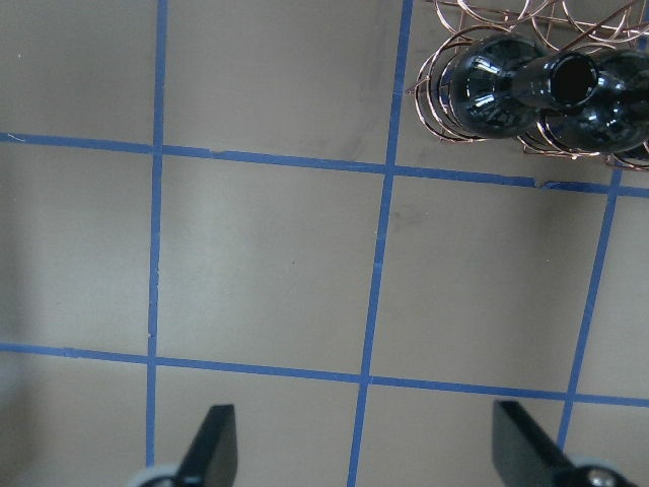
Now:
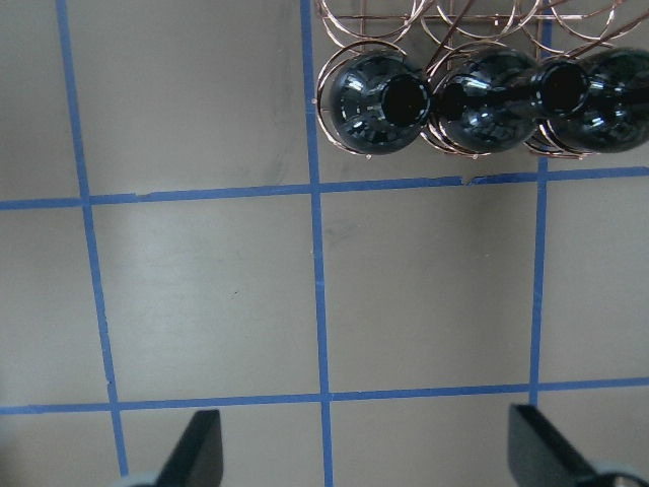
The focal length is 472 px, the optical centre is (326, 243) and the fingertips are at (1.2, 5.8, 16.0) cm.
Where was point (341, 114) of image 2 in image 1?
[465, 91]
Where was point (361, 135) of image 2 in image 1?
[479, 115]
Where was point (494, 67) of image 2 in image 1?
[621, 68]
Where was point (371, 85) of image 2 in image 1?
[507, 68]
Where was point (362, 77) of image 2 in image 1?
[494, 59]
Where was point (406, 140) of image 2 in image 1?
[518, 129]
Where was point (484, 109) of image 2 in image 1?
[616, 105]
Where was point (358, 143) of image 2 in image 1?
[472, 123]
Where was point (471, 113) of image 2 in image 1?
[592, 109]
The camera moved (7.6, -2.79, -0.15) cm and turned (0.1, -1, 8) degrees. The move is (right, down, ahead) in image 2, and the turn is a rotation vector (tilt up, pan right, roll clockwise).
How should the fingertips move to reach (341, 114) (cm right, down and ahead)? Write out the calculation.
In image 1: (465, 91)
Lens distortion: small
Corrected for the turn = (465, 91) rotated by (-0.1, 1, -8) degrees = (451, 73)
Parallax in x = 451 - 341 = 110 px
Pixels from centre = 451 - 326 = 125 px
Depth = (focal length * move right - pixels from centre * move ahead) / parallax = (472 * 7.6 - 125 * (-0.15)) / 110 = (3587.2 - (-18.75)) / 110 = 3605.95 / 110 = 32.8 cm
Right of the camera = (x - centre x) * depth / focal length = (341 - 326) * 32.8 / 472 = 1.0 cm
Down from the camera = (y - centre y) * depth / focal length = (114 - 243) * 32.8 / 472 = -9.0 cm
Offset = (right, down, depth) - fingertips = (1.0, -9.0, 32.8) - (1.2, 5.8, 16.0) = (-0.2, -14.8, 16.8) cm
Between the fingers? no
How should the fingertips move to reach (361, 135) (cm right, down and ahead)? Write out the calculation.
In image 1: (479, 115)
Lens distortion: small
Corrected for the turn = (479, 115) rotated by (-0.1, 1, -8) degrees = (469, 94)
Parallax in x = 469 - 361 = 108 px
Pixels from centre = 469 - 326 = 143 px
Depth = (focal length * move right - pixels from centre * move ahead) / parallax = (472 * 7.6 - 143 * (-0.15)) / 108 = (3587.2 - (-21.45)) / 108 = 3608.65 / 108 = 33.4 cm
Right of the camera = (x - centre x) * depth / focal length = (361 - 326) * 33.4 / 472 = 2.5 cm
Down from the camera = (y - centre y) * depth / focal length = (135 - 243) * 33.4 / 472 = -7.6 cm
Offset = (right, down, depth) - fingertips = (2.5, -7.6, 33.4) - (1.2, 5.8, 16.0) = (1.3, -13.4, 17.4) cm
Between the fingers? no
